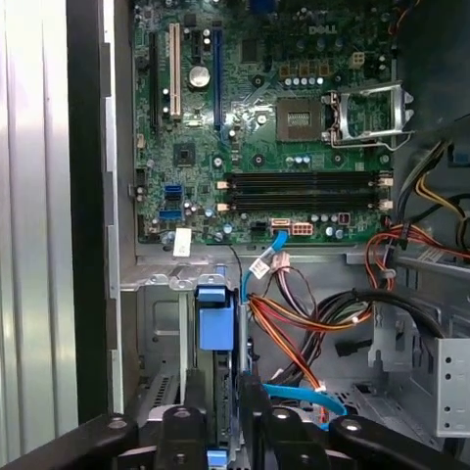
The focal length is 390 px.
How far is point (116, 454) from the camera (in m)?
0.099
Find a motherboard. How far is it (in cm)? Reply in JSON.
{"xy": [270, 113], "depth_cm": 36.8}
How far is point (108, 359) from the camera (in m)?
0.233
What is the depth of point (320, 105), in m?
0.363
